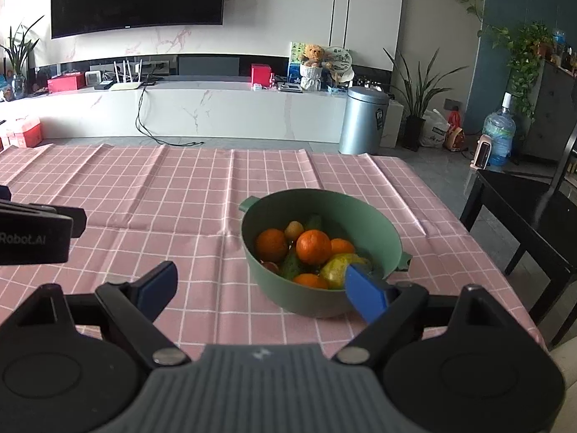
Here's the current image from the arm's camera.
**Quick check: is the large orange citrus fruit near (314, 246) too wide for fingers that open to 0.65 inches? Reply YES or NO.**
YES

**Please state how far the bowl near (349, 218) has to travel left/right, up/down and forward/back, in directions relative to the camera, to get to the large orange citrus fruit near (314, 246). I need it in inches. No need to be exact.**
3 inches to the left, then 1 inch down, then 3 inches back

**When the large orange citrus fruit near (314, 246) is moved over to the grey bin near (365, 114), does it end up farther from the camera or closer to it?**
farther

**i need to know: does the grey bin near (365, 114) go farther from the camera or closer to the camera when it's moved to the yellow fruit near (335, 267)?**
closer

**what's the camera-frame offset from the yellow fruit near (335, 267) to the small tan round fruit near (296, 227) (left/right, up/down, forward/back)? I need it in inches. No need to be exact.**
2 inches to the left, then 2 inches up, then 2 inches forward

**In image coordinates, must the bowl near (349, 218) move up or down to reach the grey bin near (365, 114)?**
up

